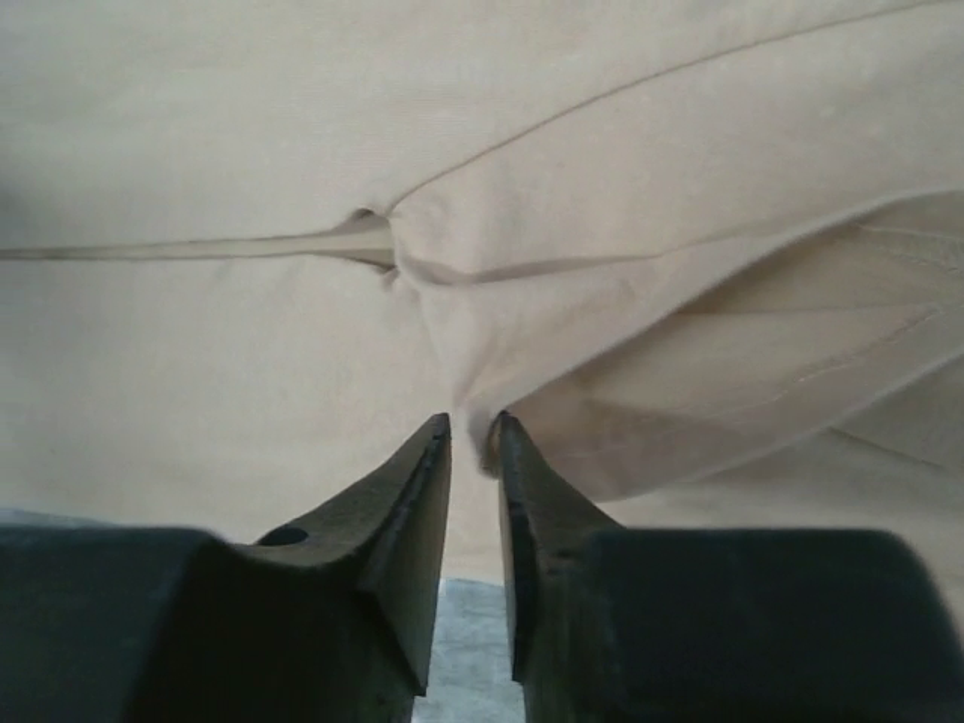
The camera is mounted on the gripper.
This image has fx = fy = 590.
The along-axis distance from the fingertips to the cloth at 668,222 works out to 0.061 m.
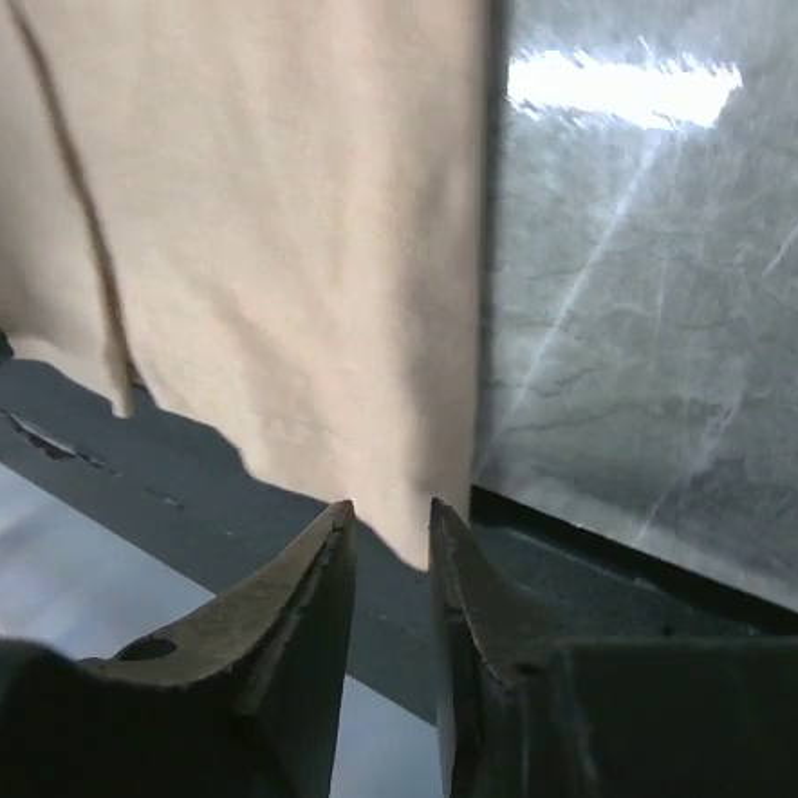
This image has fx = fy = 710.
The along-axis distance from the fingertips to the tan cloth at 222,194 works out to 0.068 m.
